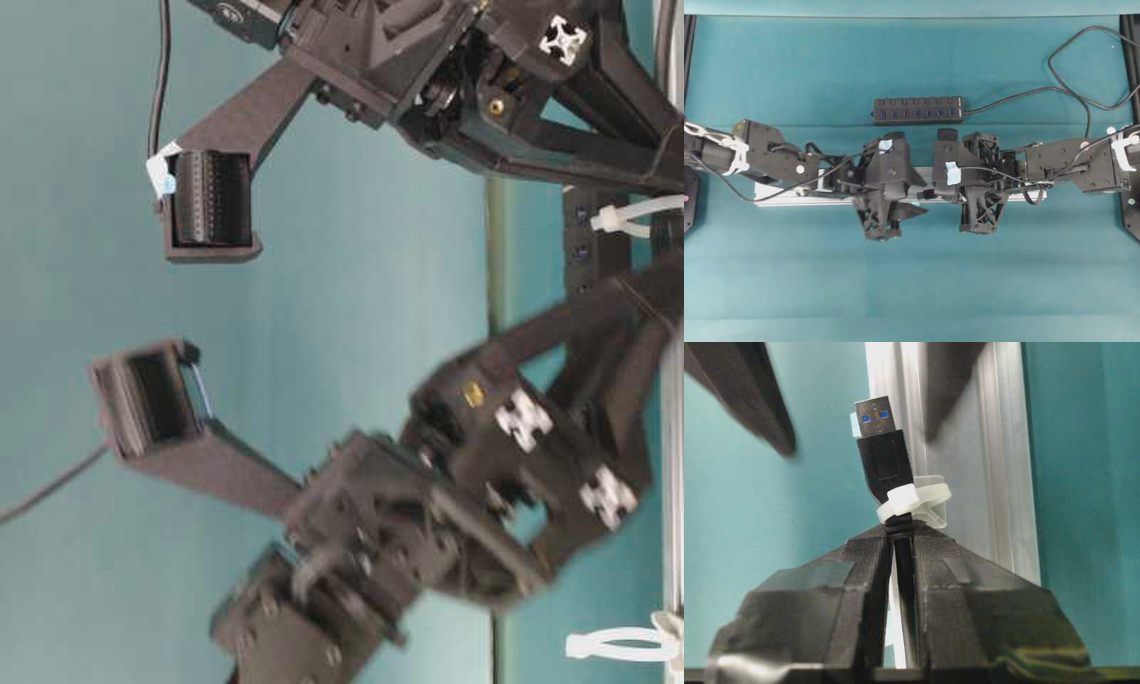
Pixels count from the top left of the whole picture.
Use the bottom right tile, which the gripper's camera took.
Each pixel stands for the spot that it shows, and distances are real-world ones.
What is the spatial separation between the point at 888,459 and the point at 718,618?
12.2 centimetres

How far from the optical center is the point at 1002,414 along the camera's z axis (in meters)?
0.192

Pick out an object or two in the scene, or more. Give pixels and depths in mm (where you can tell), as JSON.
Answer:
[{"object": "USB cable", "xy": [885, 467]}, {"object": "silver rail", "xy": [983, 448], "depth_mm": 191}, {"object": "white ring", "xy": [915, 500]}]

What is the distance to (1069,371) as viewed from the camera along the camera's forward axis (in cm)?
20.9

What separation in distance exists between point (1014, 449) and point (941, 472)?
32 mm

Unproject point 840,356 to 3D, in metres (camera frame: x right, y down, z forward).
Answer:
(-0.031, -0.073, 0.207)

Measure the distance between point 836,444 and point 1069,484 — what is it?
0.352ft

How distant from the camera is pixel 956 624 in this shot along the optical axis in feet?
0.220

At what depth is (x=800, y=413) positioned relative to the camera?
8.20 inches

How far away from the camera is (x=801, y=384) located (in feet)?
0.682

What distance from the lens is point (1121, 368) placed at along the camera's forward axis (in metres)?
0.210

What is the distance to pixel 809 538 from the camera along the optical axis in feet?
0.689

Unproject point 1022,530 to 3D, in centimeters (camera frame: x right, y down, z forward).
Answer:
(4.6, 0.4, 18.8)

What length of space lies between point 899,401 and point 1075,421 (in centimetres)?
8.0

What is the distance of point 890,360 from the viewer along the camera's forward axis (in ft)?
0.663
